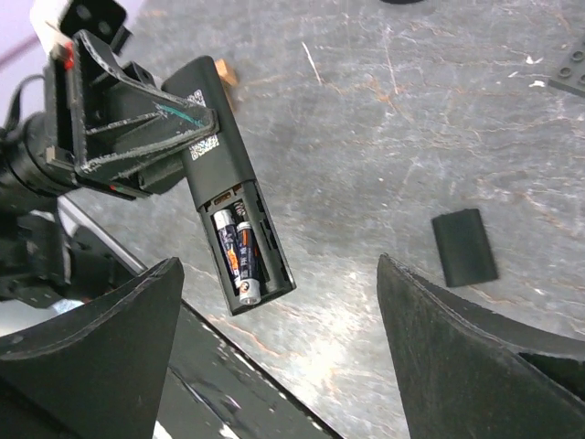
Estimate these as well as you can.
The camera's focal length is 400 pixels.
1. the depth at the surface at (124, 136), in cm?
approx. 23.6cm
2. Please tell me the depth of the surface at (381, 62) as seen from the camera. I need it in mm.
approx. 419mm
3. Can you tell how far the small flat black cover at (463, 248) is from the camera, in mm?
approx. 332mm
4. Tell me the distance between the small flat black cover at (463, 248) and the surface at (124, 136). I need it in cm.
approx. 27.3cm
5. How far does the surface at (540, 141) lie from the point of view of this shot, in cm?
approx. 33.3cm
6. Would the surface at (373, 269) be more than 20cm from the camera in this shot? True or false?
true
